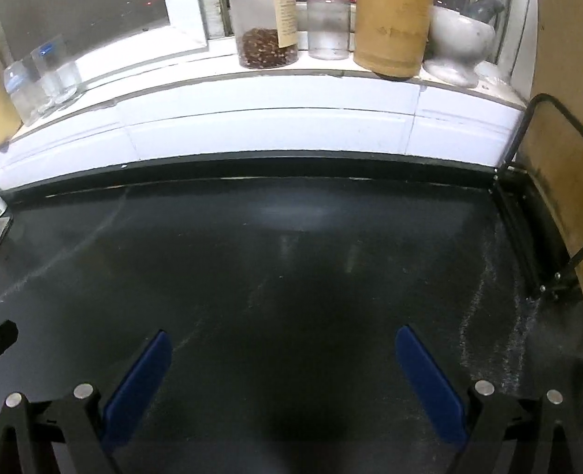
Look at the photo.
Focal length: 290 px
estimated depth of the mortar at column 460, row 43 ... 25.4 cm
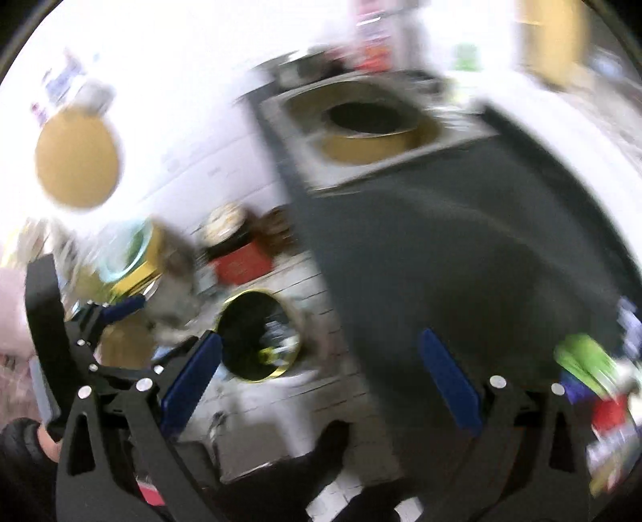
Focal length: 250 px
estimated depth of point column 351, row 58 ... 63.6 cm
